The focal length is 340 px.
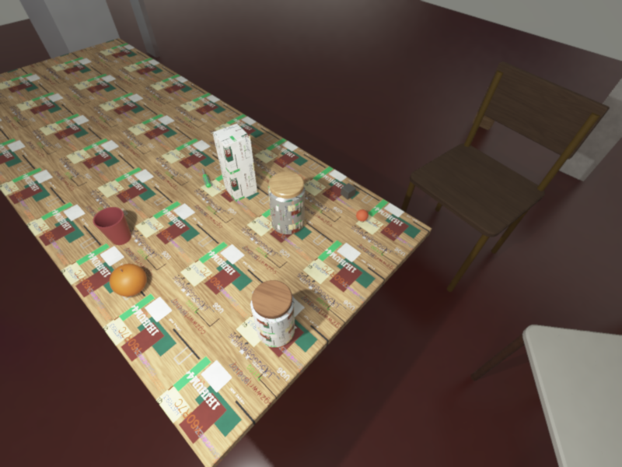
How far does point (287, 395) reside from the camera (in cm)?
136.2

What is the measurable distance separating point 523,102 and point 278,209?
117.9 centimetres

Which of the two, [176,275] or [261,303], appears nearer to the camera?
[261,303]

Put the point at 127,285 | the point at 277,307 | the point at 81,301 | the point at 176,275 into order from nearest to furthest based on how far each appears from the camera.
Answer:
the point at 277,307 → the point at 127,285 → the point at 176,275 → the point at 81,301

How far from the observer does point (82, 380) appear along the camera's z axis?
1.378 meters

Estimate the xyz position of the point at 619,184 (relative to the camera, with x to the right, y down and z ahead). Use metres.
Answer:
(1.984, -0.313, 2.210)

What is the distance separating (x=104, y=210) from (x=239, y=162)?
34.2 cm

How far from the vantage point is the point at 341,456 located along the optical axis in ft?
4.065

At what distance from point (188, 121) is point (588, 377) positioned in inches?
58.50

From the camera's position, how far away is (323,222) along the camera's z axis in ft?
3.029

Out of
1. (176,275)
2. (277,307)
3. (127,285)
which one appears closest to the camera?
(277,307)

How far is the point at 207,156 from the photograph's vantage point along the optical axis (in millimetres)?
1086

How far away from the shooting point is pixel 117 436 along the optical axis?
1260mm

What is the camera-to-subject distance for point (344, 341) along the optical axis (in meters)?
1.509

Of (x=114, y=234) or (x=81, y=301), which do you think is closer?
(x=114, y=234)

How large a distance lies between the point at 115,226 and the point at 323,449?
1.046 m

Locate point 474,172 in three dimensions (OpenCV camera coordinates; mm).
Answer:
(735, -274, 1543)

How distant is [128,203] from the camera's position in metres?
0.949

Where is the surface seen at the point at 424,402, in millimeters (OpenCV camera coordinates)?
(451, 670, 1360)

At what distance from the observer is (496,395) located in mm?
1385

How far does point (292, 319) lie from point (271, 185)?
12.40 inches

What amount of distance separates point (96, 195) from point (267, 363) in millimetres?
691
